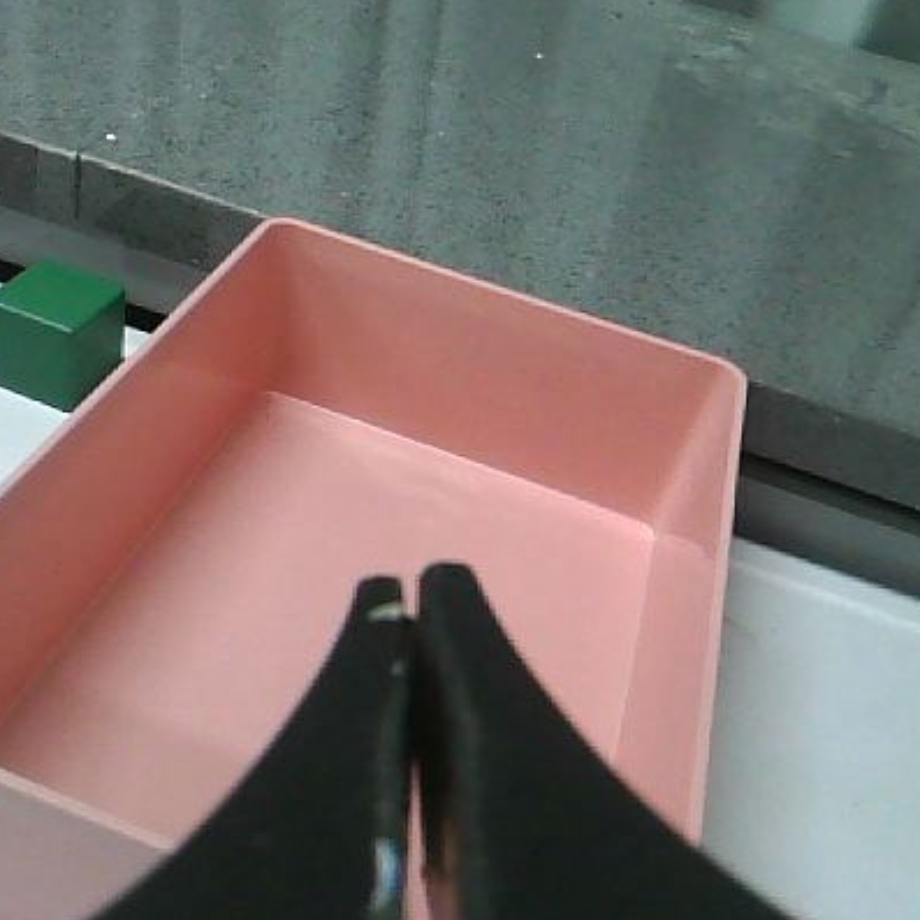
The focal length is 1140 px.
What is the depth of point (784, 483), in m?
0.566
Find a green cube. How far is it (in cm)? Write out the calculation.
Position in the image: (56, 320)
Edges: (31, 396), (73, 268)
Span in pixels = √((73 − 31)² + (396 − 268)²) = 135 px
True span ≈ 6.7 cm
Distance from the camera = focal length × true span / span in pixels = 1140 × 6.7 / 135 = 56.6 cm
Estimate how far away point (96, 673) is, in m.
0.434
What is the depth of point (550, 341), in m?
0.538
